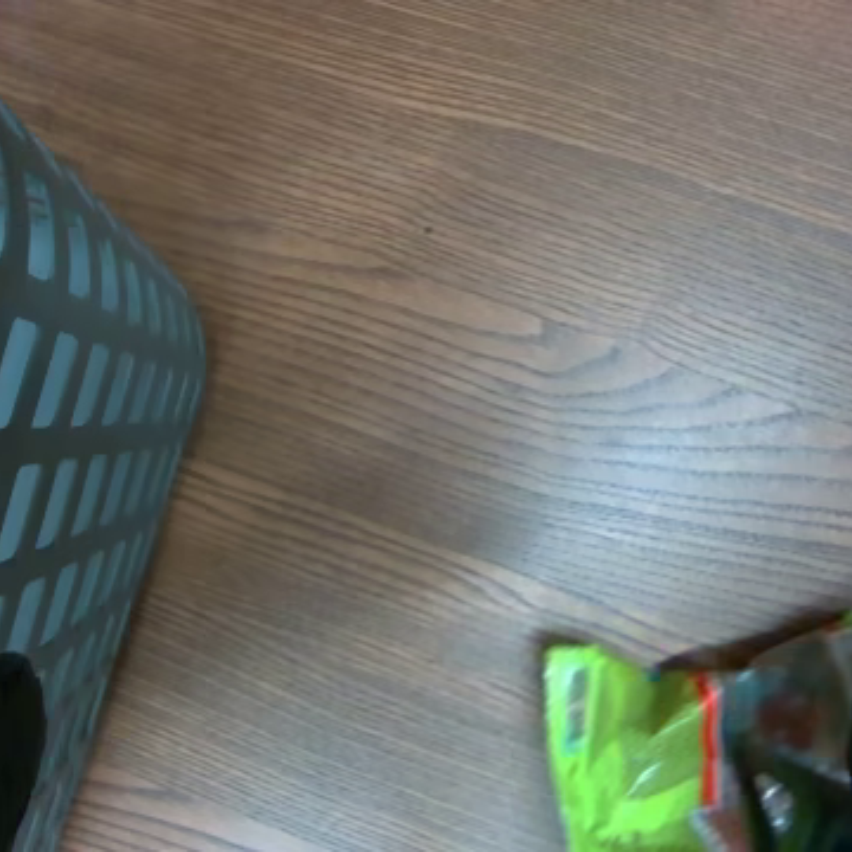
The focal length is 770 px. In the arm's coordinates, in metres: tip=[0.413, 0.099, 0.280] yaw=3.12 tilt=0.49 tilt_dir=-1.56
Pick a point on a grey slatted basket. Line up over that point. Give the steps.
Grey slatted basket: at (24, 370)
Spot straight below the gripper: (443, 518)
Gap right in the picture ~ -0.097 m
Gap up in the picture ~ 0.050 m
Picture right, in the arm's axes = (cos(yaw), sin(yaw)) = (cos(3.12), sin(3.12)) = (-1.000, 0.022)
Picture up, in the arm's axes = (-sin(yaw), cos(yaw)) = (-0.022, -1.000)
Move = gap right * picture right + gap up * picture up = -0.097 * (-1.000, 0.022) + 0.050 * (-0.022, -1.000) = (0.096, -0.052) m
New position = tip + move = (0.413, 0.099) + (0.096, -0.052) = (0.509, 0.047) m
Length of the move = sqrt(0.096**2 + (-0.052)**2) = 0.109 m
Already lined up (within 0.02 m)? 0.109 >= 0.02, so no
